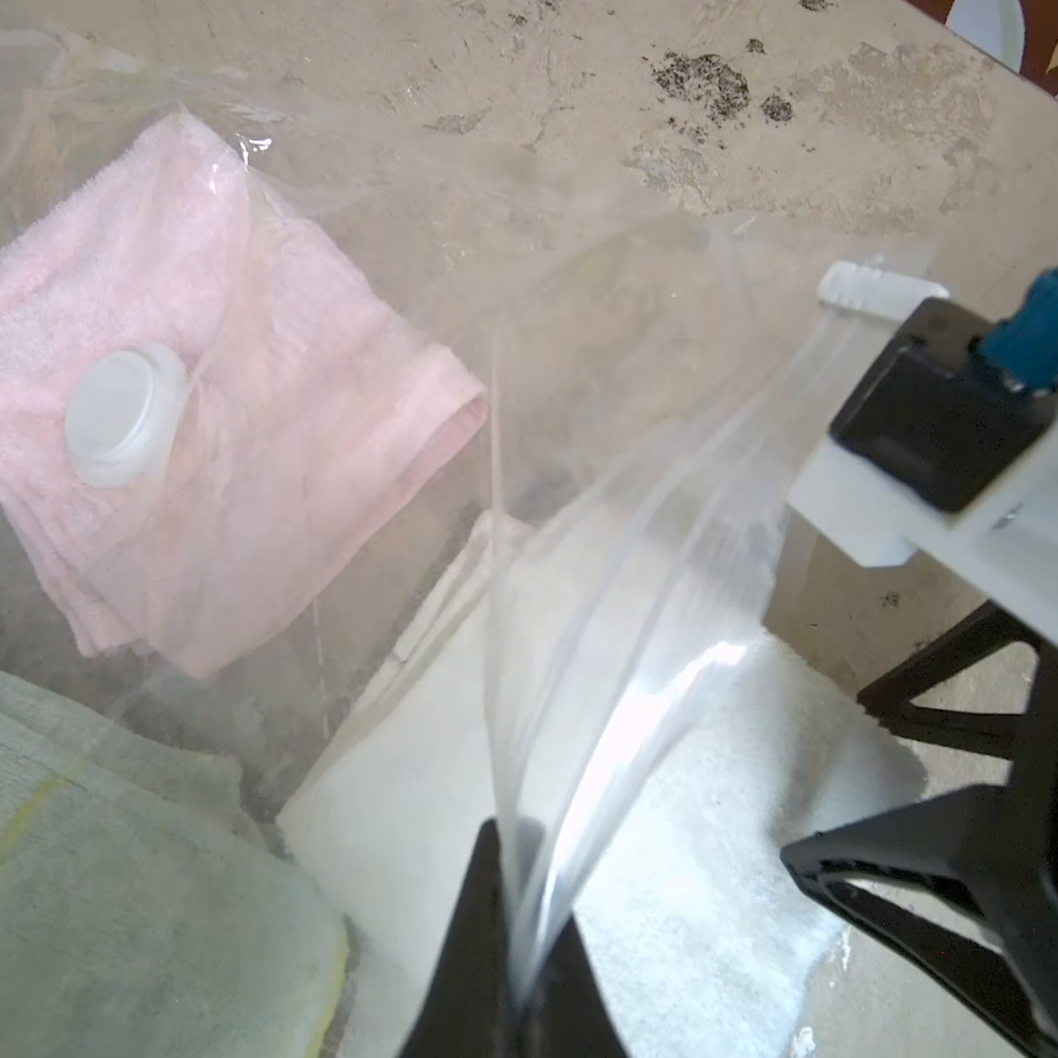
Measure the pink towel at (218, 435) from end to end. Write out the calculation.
True span ~ 18.6 cm
Edge pixels: (50, 212), (328, 581)
Apparent span = sqrt((328 - 50)**2 + (581 - 212)**2) = 462 px
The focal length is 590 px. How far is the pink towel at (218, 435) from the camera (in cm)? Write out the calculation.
Depth = focal length * true span / apparent span = 590 * 18.6 / 462 = 23.8 cm
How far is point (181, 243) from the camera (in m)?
0.253
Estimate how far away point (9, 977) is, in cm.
18.8
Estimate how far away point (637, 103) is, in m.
0.338
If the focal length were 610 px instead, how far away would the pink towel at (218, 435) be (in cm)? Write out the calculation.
Depth = focal length * true span / apparent span = 610 * 18.6 / 462 = 24.6 cm
